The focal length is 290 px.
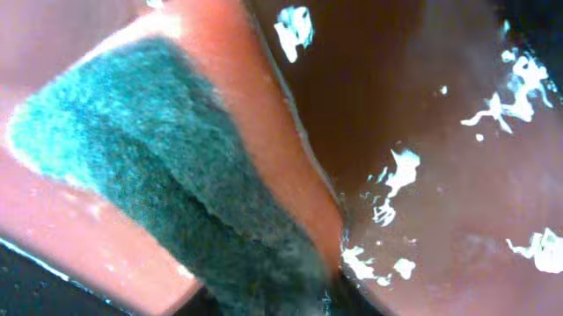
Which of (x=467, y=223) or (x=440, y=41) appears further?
(x=467, y=223)

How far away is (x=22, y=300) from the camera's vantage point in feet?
0.38

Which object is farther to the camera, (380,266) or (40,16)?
(380,266)

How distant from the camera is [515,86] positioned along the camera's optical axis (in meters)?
0.06

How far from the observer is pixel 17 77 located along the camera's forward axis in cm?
7.8

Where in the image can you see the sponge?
[167, 167]

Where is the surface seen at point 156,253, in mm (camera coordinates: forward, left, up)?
(112, 48, -38)

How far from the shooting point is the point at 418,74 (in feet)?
0.21

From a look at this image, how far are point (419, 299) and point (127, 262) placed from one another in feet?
0.38

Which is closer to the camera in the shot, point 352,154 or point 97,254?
point 352,154

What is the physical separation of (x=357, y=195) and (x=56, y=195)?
105 mm

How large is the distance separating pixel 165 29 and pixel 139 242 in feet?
0.27

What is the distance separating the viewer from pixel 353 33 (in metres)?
0.06

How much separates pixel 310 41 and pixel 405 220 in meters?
0.06

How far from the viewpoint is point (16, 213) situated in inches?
4.34

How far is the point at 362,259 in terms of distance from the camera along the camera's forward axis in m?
0.10

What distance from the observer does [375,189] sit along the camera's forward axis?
8.2 cm

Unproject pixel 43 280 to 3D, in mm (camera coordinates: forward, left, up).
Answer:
(122, 102, -54)
